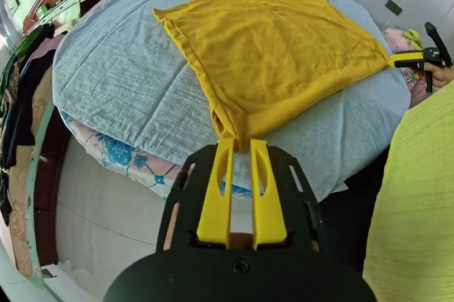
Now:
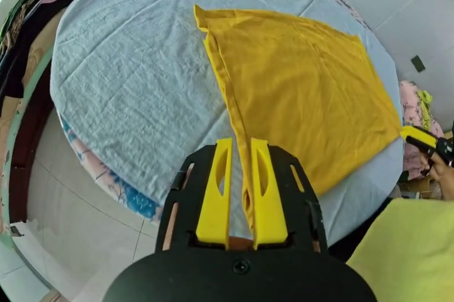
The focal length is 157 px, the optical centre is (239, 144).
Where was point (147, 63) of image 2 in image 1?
[123, 55]
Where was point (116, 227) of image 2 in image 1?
[146, 249]
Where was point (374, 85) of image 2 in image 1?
[344, 23]
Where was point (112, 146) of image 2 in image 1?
[98, 113]
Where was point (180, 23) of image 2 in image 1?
[146, 24]
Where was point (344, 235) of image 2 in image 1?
[364, 164]
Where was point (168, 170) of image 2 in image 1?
[141, 116]
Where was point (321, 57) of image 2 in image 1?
[274, 10]
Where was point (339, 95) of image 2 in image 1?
[302, 31]
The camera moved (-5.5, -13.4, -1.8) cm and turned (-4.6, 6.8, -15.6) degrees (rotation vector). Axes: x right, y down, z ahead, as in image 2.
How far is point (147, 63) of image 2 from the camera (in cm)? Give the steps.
In image 1: (123, 55)
Lens distortion: too large to triangulate
Estimated depth: about 22.0 cm
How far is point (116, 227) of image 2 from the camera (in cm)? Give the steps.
In image 1: (146, 249)
Lens distortion: too large to triangulate
Estimated depth: about 84.5 cm
